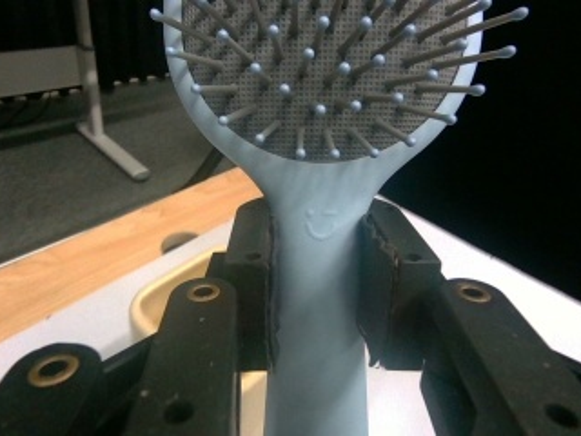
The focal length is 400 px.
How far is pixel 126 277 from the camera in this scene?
35.9cm

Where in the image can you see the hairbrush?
(320, 182)

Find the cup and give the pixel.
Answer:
(151, 306)

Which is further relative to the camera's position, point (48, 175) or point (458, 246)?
point (48, 175)

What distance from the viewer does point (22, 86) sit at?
4.726 feet

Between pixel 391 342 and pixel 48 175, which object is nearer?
pixel 391 342

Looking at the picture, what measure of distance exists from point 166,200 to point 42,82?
1376 mm

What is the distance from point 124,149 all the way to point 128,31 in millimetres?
702

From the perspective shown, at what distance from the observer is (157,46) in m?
2.144

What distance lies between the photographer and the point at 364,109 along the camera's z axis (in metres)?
0.082

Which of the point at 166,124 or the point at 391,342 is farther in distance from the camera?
the point at 166,124

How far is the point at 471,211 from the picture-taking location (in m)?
0.675

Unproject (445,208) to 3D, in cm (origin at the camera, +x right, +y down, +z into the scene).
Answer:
(27.3, -1.7, 70.2)

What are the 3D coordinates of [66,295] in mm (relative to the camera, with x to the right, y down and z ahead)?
(-207, 71, 356)

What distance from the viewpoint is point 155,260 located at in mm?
383

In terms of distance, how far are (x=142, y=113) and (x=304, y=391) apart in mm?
2137

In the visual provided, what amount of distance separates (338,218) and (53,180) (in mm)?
1652

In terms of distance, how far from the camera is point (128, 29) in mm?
1958

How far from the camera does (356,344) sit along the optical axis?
0.099m
